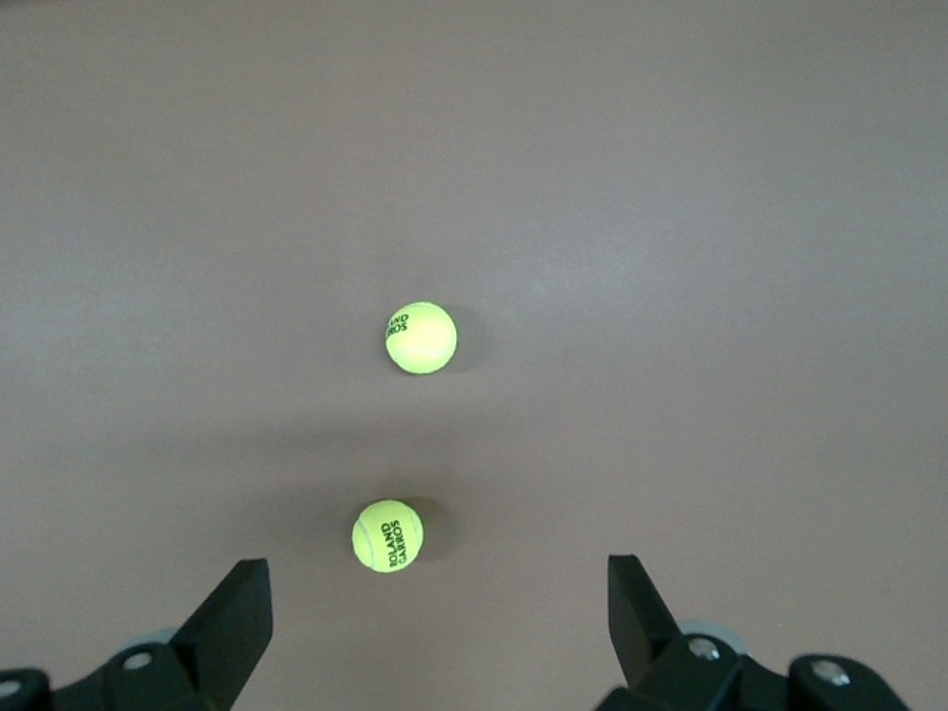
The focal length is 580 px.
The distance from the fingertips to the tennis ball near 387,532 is 38.9 centimeters.
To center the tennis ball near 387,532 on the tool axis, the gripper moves 7.0 centimeters to the left and 14.5 centimeters down.
